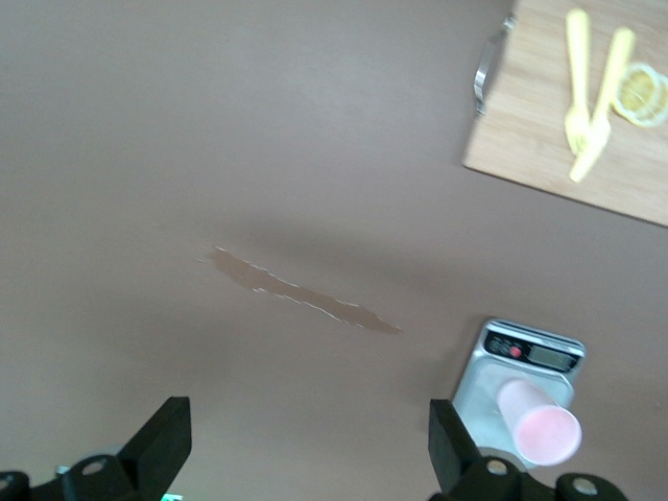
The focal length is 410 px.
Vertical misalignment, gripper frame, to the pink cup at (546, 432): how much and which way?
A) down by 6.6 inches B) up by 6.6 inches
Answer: A
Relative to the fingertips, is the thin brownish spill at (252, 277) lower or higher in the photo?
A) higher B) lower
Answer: A
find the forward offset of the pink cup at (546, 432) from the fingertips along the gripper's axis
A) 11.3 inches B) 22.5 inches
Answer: A
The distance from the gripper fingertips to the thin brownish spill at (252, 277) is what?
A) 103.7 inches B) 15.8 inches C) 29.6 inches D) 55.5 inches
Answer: B
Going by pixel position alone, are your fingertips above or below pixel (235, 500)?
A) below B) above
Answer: B
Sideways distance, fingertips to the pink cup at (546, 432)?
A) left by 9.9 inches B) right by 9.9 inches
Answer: B
